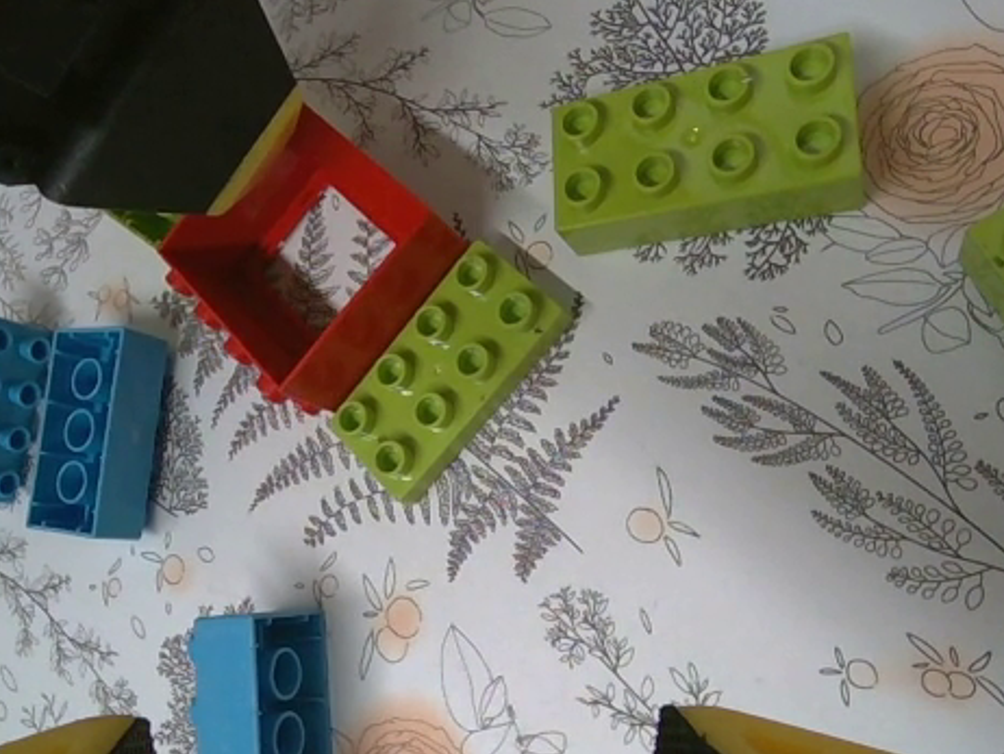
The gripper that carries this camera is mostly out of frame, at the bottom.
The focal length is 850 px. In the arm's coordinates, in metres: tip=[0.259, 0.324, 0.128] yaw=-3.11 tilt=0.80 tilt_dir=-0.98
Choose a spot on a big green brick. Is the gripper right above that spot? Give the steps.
Big green brick: pixel (705, 142)
Going straight down, the gripper lands at: (645, 678)
Gap right in the image: about 0.028 m
Gap up in the image: about 0.112 m
Image right, in the arm's axes = (cos(yaw), sin(yaw)) = (cos(-3.11), sin(-3.11)) = (-1.000, -0.032)
Image up, in the arm's axes = (-sin(yaw), cos(yaw)) = (0.032, -1.000)
Move = gap right * image right + gap up * image up = 0.028 * (-1.000, -0.032) + 0.112 * (0.032, -1.000) = (-0.024, -0.113) m
Goal = tip + move = (0.259, 0.324) + (-0.024, -0.113) = (0.235, 0.211) m
Length of the move = sqrt((-0.024)^2 + (-0.113)^2) = 0.116 m
Lined up (within 0.02 m)? 0.116 >= 0.02, so no
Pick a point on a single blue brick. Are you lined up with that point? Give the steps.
Single blue brick: pixel (264, 744)
Going straight down, the gripper lands at: (645, 678)
Gap right in the image: about -0.088 m
Gap up in the image: about -0.015 m
Image right, in the arm's axes = (cos(yaw), sin(yaw)) = (cos(-3.11), sin(-3.11)) = (-1.000, -0.032)
Image up, in the arm's axes = (-sin(yaw), cos(yaw)) = (0.032, -1.000)
Move = gap right * image right + gap up * image up = -0.088 * (-1.000, -0.032) + (-0.015) * (0.032, -1.000) = (0.088, 0.018) m
Goal = tip + move = (0.259, 0.324) + (0.088, 0.018) = (0.347, 0.342) m
Length of the move = sqrt(0.088^2 + 0.018^2) = 0.090 m
Lined up (within 0.02 m)? 0.090 >= 0.02, so no
